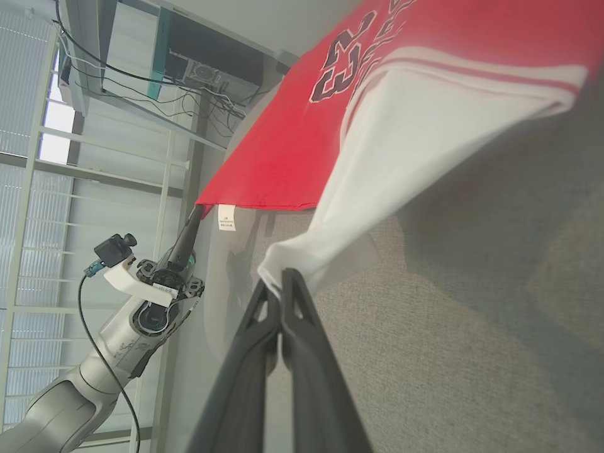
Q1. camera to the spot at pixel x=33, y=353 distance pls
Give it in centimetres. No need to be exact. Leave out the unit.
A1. 153

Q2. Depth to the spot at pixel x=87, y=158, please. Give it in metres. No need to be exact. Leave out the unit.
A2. 1.56

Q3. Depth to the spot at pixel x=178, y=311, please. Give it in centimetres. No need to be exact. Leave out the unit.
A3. 40

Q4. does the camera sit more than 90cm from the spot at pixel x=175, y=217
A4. yes

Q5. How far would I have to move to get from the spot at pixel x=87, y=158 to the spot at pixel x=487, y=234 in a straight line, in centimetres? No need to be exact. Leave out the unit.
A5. 191

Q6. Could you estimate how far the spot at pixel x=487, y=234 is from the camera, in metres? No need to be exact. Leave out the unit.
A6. 0.17

